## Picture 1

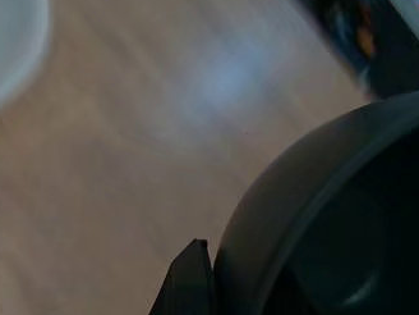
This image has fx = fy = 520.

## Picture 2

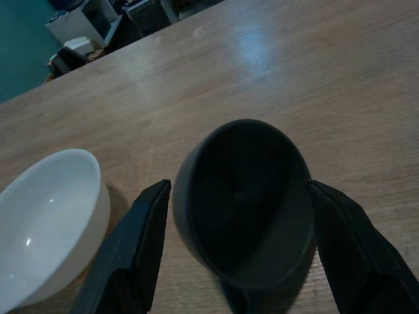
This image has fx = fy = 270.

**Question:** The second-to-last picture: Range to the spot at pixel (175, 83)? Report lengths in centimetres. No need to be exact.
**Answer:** About 30 cm from the camera.

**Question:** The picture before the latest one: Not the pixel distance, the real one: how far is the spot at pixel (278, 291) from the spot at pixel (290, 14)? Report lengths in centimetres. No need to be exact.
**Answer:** Close to 40 cm.

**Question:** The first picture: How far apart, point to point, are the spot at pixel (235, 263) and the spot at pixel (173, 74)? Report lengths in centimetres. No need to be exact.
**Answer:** My estimate is 23 cm.

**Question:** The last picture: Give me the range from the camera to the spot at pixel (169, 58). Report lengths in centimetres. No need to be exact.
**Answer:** 39 cm or so.

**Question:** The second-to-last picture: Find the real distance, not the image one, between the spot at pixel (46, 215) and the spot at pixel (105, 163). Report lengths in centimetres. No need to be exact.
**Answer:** 4 cm

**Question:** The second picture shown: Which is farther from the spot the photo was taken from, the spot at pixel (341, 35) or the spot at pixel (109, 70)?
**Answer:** That would be the spot at pixel (109, 70).

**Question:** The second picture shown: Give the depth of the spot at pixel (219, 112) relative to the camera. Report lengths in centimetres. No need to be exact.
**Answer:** Roughly 26 cm.

